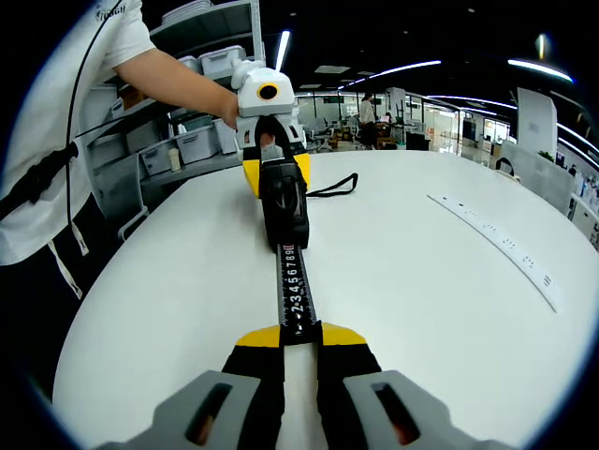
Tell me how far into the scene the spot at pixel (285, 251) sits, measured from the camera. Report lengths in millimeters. approximately 182 mm
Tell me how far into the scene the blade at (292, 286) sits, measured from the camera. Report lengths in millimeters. approximately 146 mm
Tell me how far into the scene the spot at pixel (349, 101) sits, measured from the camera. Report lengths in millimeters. approximately 4917 mm
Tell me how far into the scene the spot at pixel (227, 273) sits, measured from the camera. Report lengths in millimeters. approximately 182 mm
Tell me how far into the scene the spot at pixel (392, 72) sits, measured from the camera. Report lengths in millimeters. approximately 3662 mm
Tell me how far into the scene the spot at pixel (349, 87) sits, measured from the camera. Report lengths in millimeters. approximately 4816 mm
